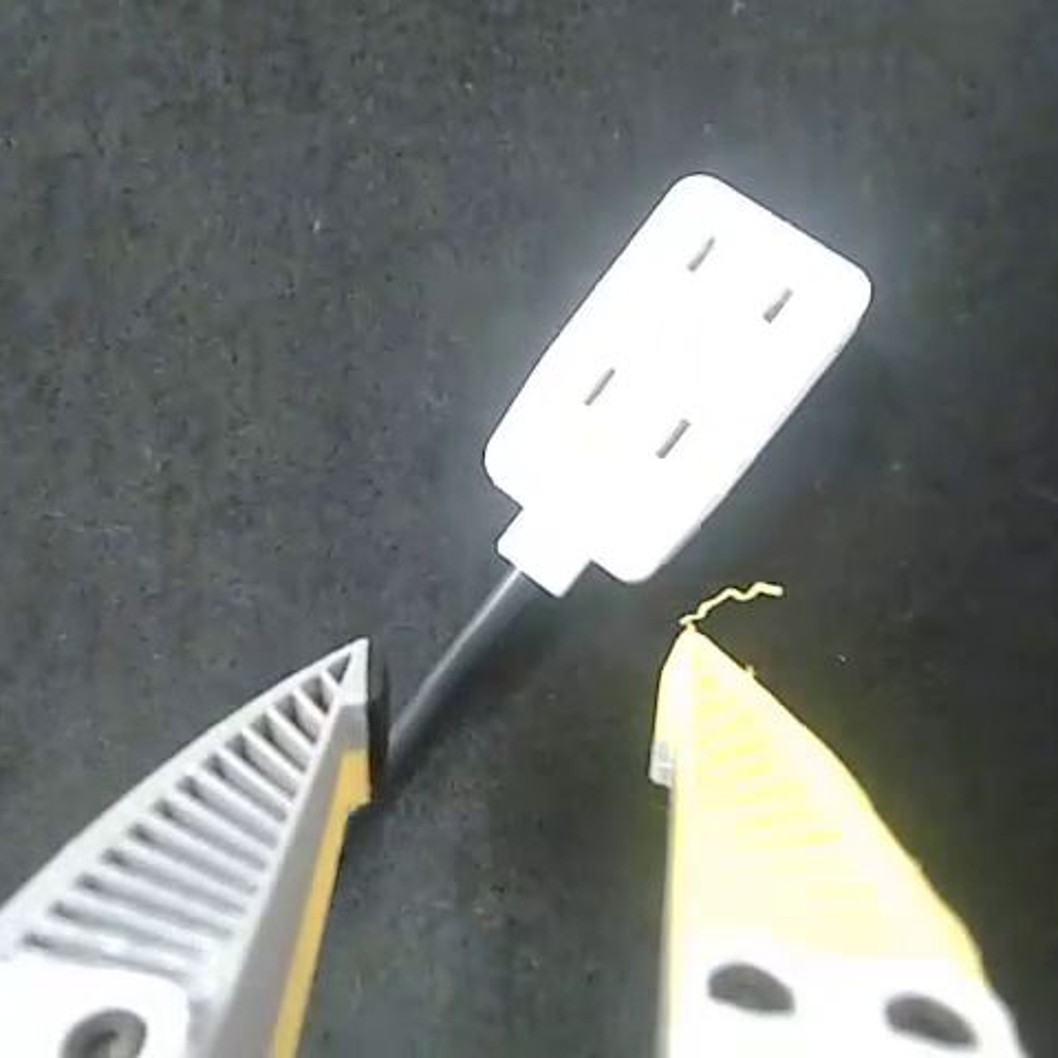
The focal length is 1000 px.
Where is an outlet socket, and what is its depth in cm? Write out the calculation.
Position in the image: (675, 375)
Edge pixels: (523, 571), (790, 224)
Apparent size = √((790 - 523)² + (571 - 224)²) = 438 px
Physical size ≈ 5.6 cm
Distance from the camera = focal length × physical size / apparent size = 1000 × 5.6 / 438 = 12.8 cm
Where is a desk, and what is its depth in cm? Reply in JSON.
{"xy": [14, 333], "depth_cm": 17.2}
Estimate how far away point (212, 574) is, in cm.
16.0
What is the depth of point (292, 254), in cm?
16.3
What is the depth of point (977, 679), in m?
0.14
